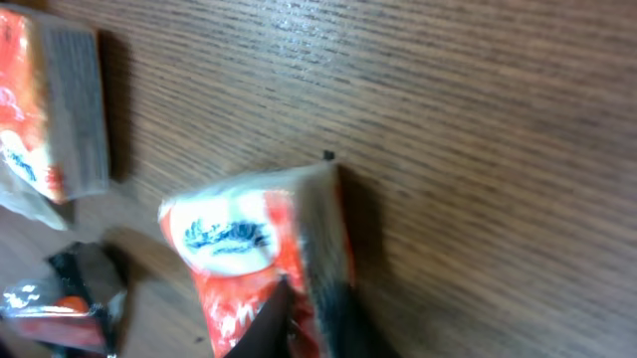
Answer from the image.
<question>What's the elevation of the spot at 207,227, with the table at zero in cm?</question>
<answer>2.7cm</answer>
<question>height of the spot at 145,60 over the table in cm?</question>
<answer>0.0cm</answer>
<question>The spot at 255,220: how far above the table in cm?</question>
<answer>2.5cm</answer>
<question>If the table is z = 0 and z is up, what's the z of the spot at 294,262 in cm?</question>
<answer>2.5cm</answer>
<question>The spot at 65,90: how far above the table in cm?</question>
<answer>1.9cm</answer>
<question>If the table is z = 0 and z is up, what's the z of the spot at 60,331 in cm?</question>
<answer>2.7cm</answer>
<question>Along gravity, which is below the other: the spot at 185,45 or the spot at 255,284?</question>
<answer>the spot at 185,45</answer>
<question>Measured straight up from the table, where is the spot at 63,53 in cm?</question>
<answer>1.8cm</answer>
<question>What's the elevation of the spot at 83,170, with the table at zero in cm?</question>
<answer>1.6cm</answer>
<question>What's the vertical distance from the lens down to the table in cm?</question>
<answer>8.5cm</answer>
